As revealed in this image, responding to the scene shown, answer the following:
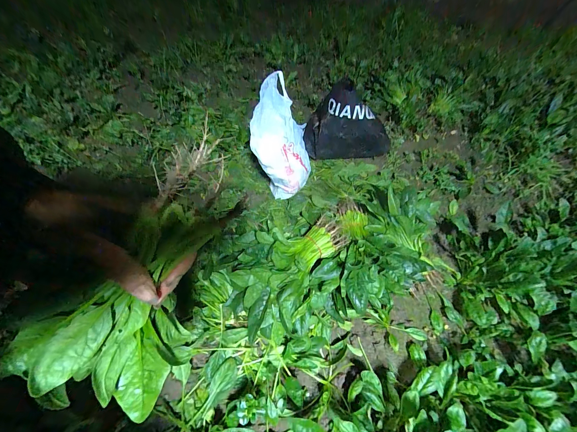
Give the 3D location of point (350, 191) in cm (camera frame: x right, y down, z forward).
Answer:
(21.3, -8.5, 91.8)

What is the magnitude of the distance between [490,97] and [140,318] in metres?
1.56

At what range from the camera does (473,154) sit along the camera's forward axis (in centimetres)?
109.3

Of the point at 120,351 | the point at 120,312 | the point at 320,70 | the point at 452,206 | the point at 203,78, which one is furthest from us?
the point at 320,70

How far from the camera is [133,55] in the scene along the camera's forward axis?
1.16 m

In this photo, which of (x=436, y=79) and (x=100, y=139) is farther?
(x=436, y=79)

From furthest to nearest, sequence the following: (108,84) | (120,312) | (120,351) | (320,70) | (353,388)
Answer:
(320,70), (108,84), (353,388), (120,351), (120,312)

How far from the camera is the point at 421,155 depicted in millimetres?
1056

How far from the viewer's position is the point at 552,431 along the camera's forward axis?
1.518 ft

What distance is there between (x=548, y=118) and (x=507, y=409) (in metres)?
1.17

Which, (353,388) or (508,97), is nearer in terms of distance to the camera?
(353,388)

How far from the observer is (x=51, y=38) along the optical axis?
1173mm

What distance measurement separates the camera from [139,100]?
1.09 m

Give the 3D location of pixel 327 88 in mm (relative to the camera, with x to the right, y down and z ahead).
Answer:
(199, -658, 1375)

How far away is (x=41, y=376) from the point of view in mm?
209

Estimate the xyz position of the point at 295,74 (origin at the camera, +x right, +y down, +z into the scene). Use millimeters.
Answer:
(37, -703, 1324)

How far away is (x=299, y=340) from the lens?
1.971ft

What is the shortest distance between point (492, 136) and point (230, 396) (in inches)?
52.01

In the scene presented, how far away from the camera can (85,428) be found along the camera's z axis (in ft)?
1.63

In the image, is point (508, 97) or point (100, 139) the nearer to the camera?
point (100, 139)

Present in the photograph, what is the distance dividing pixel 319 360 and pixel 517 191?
94.2 cm

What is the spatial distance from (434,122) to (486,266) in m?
0.75

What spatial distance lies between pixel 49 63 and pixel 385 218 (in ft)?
4.86
